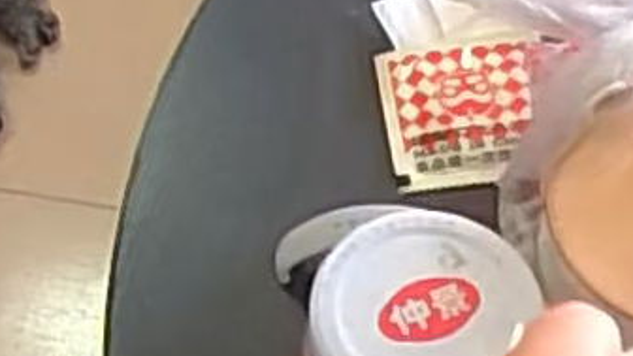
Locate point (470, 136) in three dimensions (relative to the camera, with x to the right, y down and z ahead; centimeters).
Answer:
(5.8, -1.6, 48.9)

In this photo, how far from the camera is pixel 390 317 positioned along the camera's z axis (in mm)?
323

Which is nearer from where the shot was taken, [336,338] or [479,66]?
[336,338]

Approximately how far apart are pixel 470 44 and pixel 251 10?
161mm

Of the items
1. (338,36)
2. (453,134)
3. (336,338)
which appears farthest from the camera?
(338,36)

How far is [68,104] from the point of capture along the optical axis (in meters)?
1.360

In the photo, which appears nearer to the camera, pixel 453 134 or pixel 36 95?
pixel 453 134

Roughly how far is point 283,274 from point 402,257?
0.127 meters

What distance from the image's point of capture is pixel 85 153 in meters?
1.322

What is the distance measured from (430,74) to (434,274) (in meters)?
0.184

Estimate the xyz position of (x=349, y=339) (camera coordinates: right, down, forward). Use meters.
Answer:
(0.008, 0.040, 0.319)

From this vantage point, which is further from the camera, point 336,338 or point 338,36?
point 338,36

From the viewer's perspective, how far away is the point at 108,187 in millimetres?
1294

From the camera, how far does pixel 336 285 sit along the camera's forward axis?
32.3 cm

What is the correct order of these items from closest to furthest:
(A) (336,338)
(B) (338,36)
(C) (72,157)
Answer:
1. (A) (336,338)
2. (B) (338,36)
3. (C) (72,157)

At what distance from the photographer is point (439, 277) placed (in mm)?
330

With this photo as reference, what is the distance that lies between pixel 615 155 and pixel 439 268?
5.4cm

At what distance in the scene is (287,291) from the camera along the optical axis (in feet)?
1.491

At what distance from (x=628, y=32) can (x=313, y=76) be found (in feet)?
0.920

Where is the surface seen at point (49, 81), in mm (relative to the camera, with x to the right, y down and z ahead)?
(-287, -104, 1369)

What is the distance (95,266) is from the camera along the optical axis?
4.075 feet

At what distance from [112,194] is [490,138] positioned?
2.771ft

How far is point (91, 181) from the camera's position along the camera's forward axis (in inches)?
51.24
